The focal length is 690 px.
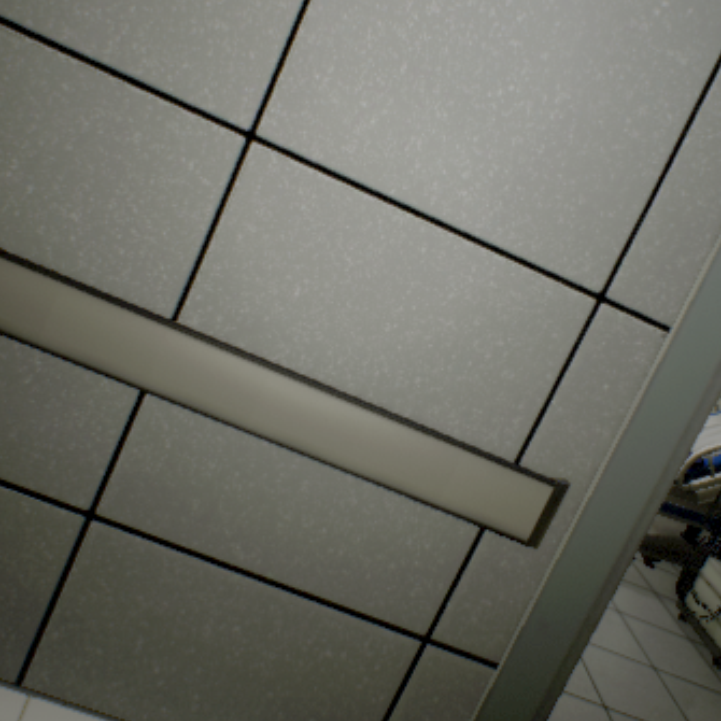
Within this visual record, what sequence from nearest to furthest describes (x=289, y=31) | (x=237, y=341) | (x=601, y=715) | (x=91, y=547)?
(x=289, y=31) < (x=237, y=341) < (x=91, y=547) < (x=601, y=715)

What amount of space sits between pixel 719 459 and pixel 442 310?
3.58m

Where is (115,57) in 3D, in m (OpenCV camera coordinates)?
(-0.54, -0.67, 1.52)

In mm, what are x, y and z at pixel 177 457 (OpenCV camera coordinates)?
(-440, 230, 1742)

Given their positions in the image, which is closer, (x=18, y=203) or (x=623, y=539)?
(x=18, y=203)

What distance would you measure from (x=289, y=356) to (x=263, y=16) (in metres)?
0.77

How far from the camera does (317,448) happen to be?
168 centimetres

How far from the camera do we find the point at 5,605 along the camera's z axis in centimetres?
183

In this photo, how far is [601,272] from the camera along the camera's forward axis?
1633 millimetres

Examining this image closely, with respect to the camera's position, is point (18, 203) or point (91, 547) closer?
point (18, 203)

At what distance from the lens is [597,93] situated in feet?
5.03

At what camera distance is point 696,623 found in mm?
4136

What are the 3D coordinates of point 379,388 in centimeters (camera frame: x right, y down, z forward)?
(5, 6, 170)

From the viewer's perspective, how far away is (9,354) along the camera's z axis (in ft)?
5.51

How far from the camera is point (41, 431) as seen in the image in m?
1.73

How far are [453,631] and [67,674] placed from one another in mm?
995

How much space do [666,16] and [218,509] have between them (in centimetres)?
159

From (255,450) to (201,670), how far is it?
615mm

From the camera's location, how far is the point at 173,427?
5.66ft

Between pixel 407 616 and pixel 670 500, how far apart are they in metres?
3.23

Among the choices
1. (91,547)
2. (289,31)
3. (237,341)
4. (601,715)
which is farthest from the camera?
(601,715)

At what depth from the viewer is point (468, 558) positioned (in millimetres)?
1810

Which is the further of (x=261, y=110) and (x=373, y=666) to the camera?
(x=373, y=666)
